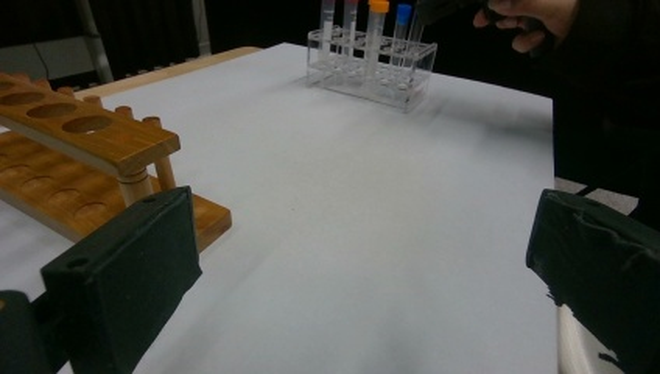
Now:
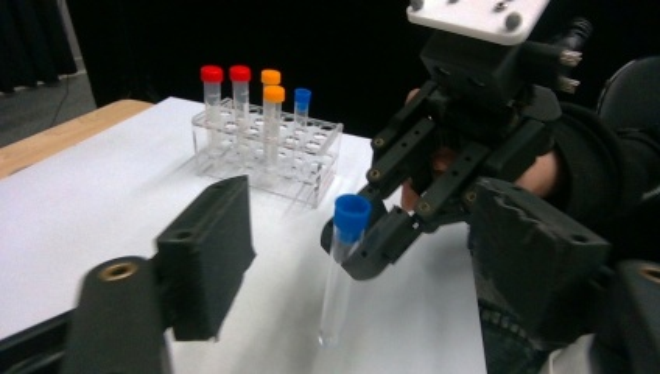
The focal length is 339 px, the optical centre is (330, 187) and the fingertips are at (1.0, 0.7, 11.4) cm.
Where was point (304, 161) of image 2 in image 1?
[400, 68]
